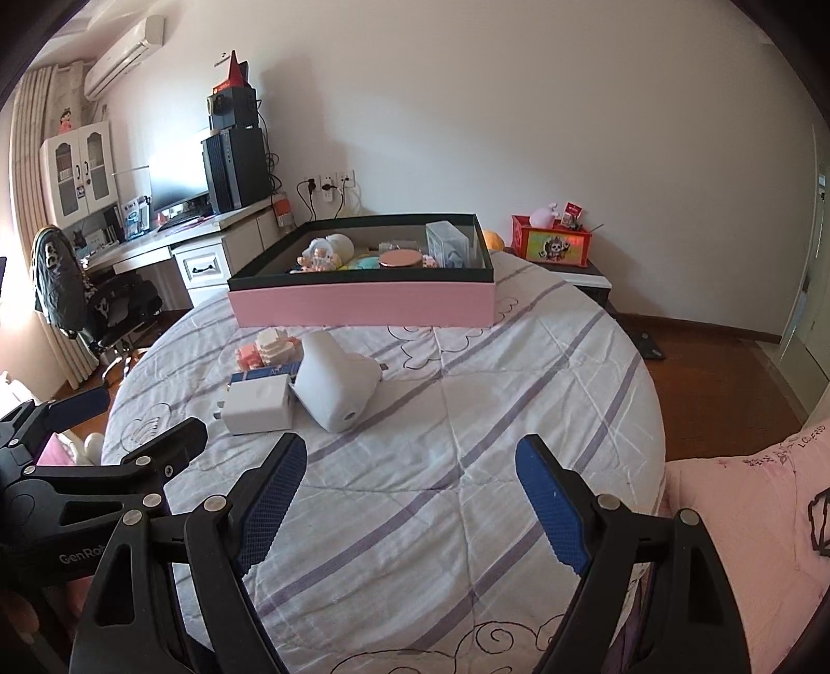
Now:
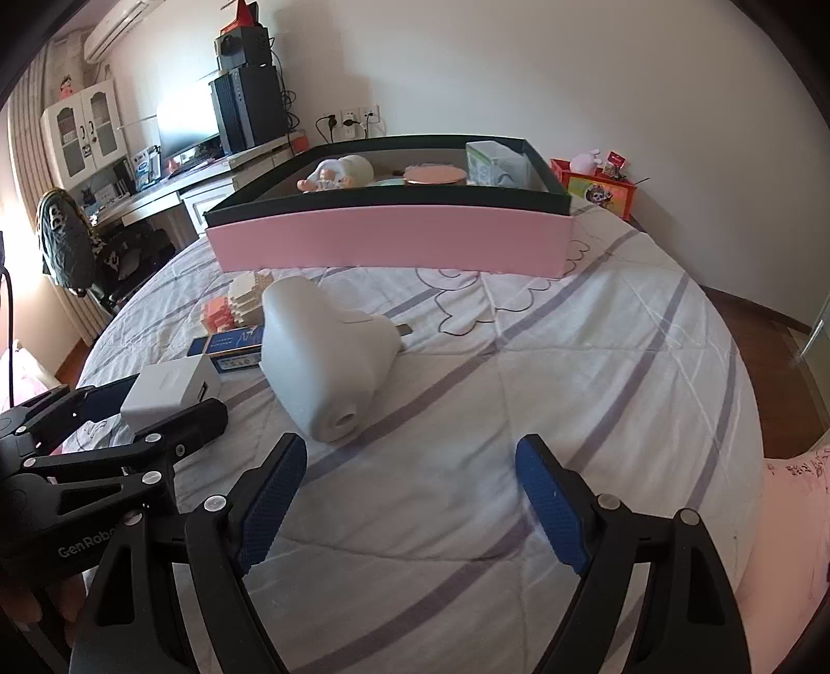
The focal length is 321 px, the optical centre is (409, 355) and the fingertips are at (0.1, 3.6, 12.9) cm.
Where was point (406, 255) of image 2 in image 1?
[380, 317]
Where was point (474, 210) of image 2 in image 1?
[427, 285]
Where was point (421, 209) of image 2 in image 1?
[390, 285]
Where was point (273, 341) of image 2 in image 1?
[306, 372]
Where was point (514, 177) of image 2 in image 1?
[460, 253]
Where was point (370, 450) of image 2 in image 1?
[362, 435]
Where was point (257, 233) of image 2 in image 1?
[269, 298]
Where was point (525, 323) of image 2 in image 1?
[461, 358]
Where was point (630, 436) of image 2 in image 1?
[530, 420]
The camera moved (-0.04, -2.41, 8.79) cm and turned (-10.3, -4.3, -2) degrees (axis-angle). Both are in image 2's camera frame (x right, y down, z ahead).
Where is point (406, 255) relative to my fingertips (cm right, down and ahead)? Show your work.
Same point in image 1: (380, 317)
Lens distortion: small
With the camera's turn undone = (380, 317) rotated by (10.3, 4.3, 2) degrees = (406, 256)
Parallax in y = 256 - 255 = 1 px, too small to triangulate
Estimated depth ≈ 21.0 cm
Right of the camera ≈ -0.1 cm
Down from the camera ≈ -6.8 cm
Offset = (right, down, depth) - fingertips = (-0.1, -6.8, 21.0) - (0.1, 3.6, 12.9) = (-0.2, -10.4, 8.1) cm
Between the fingers? no
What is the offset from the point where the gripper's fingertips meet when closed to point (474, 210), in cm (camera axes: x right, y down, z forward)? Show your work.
Same point in image 1: (427, 285)
Lens distortion: too large to triangulate
Estimated depth ≈ 17.7 cm
Right of the camera ≈ 4.0 cm
Down from the camera ≈ -8.8 cm
Offset = (right, down, depth) - fingertips = (4.0, -8.8, 17.7) - (0.1, 3.6, 12.9) = (3.9, -12.4, 4.8) cm
Between the fingers? no
